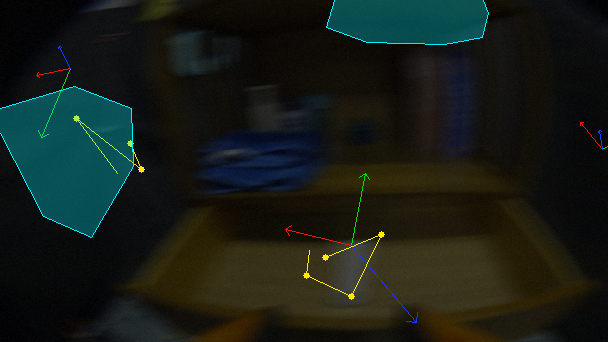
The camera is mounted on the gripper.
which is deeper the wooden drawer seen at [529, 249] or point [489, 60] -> point [489, 60]
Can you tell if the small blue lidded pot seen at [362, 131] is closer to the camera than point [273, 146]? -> no
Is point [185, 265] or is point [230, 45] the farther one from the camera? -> point [230, 45]
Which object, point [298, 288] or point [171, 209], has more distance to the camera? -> point [171, 209]
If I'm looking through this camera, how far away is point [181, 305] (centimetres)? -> 17.1
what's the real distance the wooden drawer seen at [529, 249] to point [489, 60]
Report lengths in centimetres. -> 39.6
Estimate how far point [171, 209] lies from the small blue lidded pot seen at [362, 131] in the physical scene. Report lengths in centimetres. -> 123.1
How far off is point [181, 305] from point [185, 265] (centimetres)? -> 14.8
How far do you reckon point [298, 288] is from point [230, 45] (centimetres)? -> 60.6
